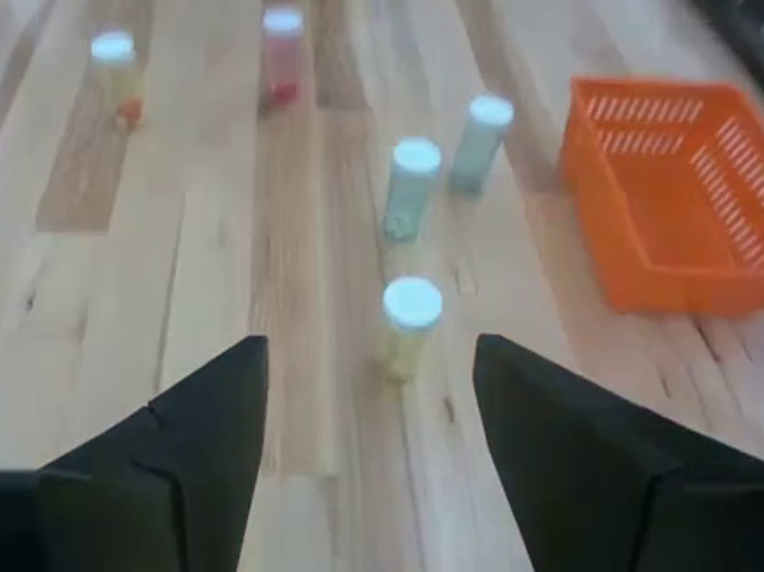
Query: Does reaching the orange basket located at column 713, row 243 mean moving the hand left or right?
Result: Right
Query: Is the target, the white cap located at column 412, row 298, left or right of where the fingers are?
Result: Right
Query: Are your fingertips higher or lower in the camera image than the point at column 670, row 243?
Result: Lower
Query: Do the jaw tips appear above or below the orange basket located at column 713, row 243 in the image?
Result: Below
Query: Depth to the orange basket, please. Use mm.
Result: 357 millimetres
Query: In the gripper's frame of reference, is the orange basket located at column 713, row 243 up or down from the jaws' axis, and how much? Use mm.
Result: Down 62 millimetres
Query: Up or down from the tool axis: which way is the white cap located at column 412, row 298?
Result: Down
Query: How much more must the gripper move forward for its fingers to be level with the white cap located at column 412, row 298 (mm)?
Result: 138 millimetres
